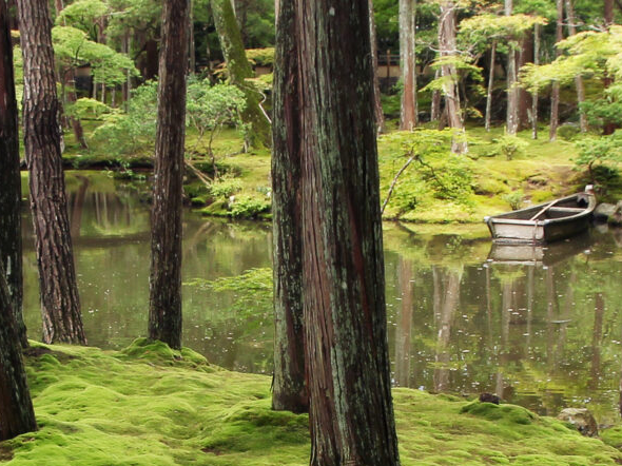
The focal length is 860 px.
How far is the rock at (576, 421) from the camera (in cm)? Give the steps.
Endpoints: (560, 411), (597, 434)
Real span: about 40.5 cm
Apparent span = sqrt((597 - 560)^2 + (434 - 411)^2) = 44 px
Distance from the camera = focal length * real span / apparent span = 860 * 40.5 / 44 = 791.6 cm
